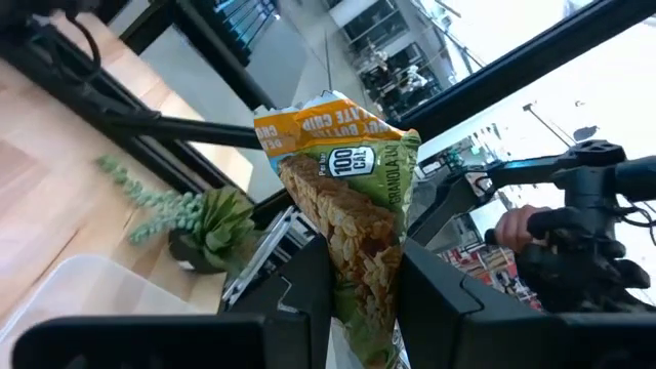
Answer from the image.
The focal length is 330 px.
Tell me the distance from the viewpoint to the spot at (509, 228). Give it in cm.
51.0 centimetres
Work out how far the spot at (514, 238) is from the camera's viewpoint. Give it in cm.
50.0 centimetres
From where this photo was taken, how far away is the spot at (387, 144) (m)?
0.079 metres
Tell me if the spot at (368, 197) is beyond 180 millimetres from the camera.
No
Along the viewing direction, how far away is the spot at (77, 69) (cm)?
38.0 centimetres
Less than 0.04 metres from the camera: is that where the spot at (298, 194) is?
No
